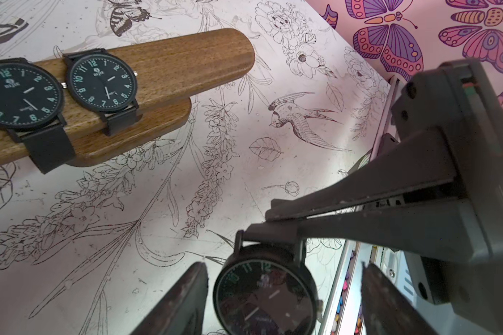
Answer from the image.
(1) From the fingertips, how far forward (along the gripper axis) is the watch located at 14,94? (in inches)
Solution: 3.1 inches more.
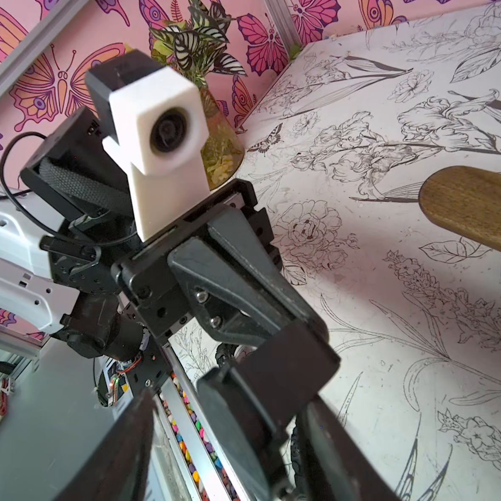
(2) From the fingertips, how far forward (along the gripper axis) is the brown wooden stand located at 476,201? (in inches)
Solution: 6.1 inches more.
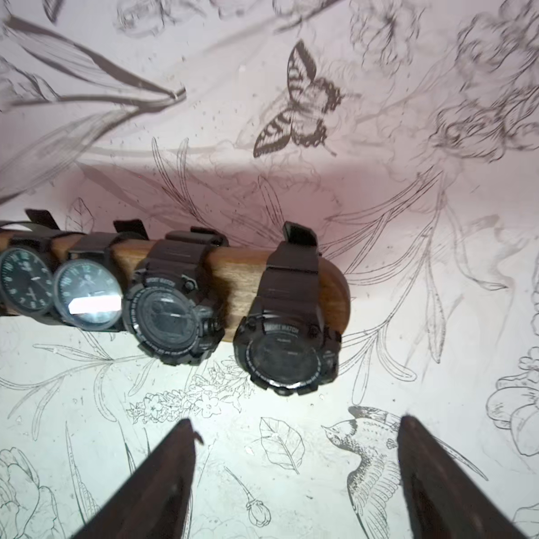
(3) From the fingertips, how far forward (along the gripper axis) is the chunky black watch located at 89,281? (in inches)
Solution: 3.3 inches more.
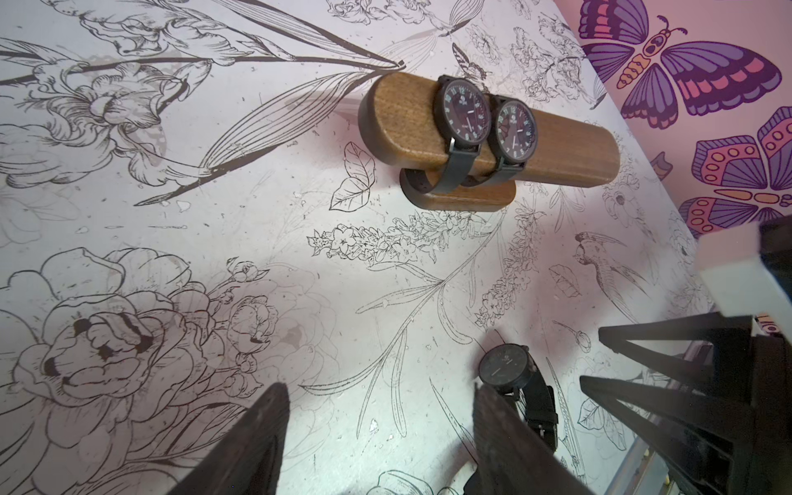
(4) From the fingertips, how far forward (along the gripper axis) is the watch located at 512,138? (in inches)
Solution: 5.4 inches more.
